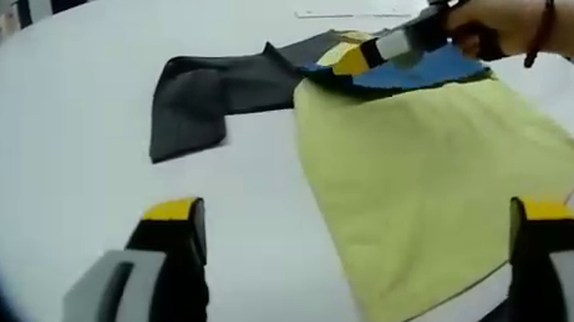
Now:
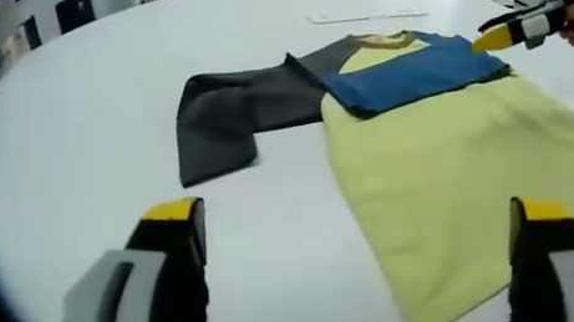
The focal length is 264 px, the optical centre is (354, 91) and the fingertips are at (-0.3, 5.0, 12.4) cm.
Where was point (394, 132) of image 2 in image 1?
[364, 124]
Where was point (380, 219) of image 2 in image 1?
[343, 208]
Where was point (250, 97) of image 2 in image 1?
[226, 81]
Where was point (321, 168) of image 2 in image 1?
[289, 154]
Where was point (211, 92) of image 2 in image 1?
[188, 73]
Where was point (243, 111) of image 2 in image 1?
[218, 94]
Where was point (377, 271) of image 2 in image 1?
[337, 261]
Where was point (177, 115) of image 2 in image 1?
[154, 92]
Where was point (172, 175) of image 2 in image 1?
[143, 150]
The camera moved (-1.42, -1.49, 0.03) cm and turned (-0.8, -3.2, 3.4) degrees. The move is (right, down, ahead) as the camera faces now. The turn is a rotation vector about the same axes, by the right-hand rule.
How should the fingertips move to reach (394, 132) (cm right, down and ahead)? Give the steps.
In image 1: (364, 124)
Lens distortion: small
With the camera's turn undone = (364, 124) rotated by (0.8, 3.2, -3.4) degrees = (381, 119)
Shift in x = 381 − 394 = -13 px
Pixels from centre = 381 − 354 = 27 px
Depth = (focal length × move right − pixels from centre × move ahead) ÷ shift = (264 × (-1.42) − 27 × 0.03) ÷ (-13) = (-374.88 − 0.81) ÷ (-13) = -375.69 ÷ (-13) = 28.9 cm
Right of the camera = (x − centre x) × depth ÷ focal length = (394 − 354) × 28.9 ÷ 264 = 4.4 cm
Down from the camera = (y − centre y) × depth ÷ focal length = (132 − 91) × 28.9 ÷ 264 = 4.5 cm
Offset = (right, down, depth) − fingertips = (4.4, 4.5, 28.9) − (-0.3, 5.0, 12.4) = (4.7, -0.5, 16.5) cm
Between the fingers? no
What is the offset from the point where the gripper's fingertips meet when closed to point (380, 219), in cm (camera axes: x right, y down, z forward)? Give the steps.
In image 1: (343, 208)
Lens distortion: too large to triangulate
Depth by eye ≈ 19.9 cm
Right of the camera ≈ 2.1 cm
Down from the camera ≈ 10.6 cm
Offset = (right, down, depth) − fingertips = (2.1, 10.6, 19.9) − (-0.3, 5.0, 12.4) = (2.4, 5.6, 7.5) cm
Between the fingers? no
